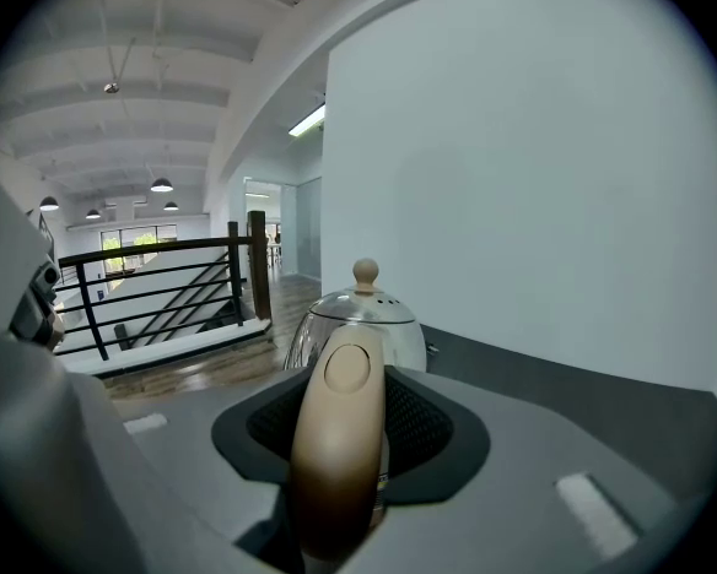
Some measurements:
Prompt: What is the depth value of the spot at (328,108)? In centimeters, please. Number only.
Response: 67.8

Prompt: Estimate how far from the lens the spot at (410,204) is. In centimeters, please. Number only.
Response: 52.6

Prompt: Which is the closer of the two, the spot at (300,277) or the spot at (248,153)?
Response: spot at (248,153)

Prompt: What's the distance from my viewpoint to the spot at (424,266)? In centimeters, please. Number only.
Response: 53.5

Prompt: How far from the camera would you say the spot at (251,188) is? In centimeters, please. Number only.
Response: 364.0

Prompt: Straight-line distance, the spot at (469,183) to the spot at (248,153)? In centimeters, please. Number only.
Response: 272.8

Prompt: distance camera the spot at (469,183)
In centimeters, please. Number only.
Response: 40.0

